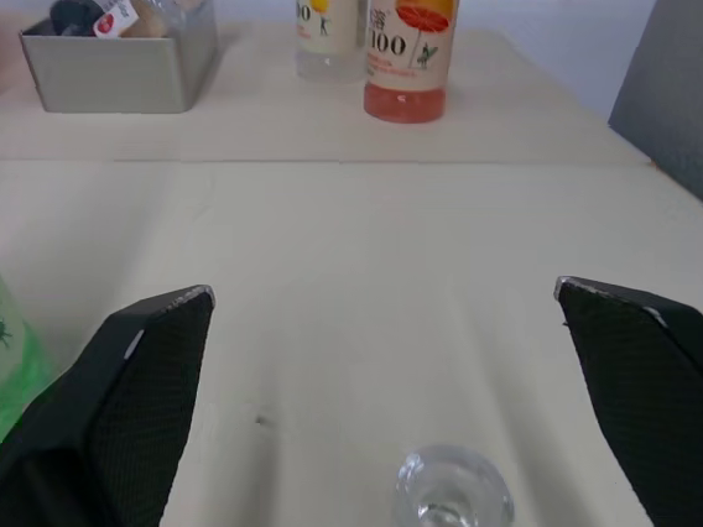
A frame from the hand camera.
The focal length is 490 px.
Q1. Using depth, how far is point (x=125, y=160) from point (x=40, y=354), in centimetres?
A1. 17.4 centimetres.

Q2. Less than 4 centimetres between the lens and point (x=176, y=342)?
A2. No.

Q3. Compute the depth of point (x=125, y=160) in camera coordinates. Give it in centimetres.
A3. 30.3 centimetres.

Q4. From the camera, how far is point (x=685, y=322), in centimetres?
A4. 7.3 centimetres.

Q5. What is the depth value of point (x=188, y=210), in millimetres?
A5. 259 millimetres.

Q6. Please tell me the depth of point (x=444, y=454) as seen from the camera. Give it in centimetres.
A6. 15.3 centimetres.

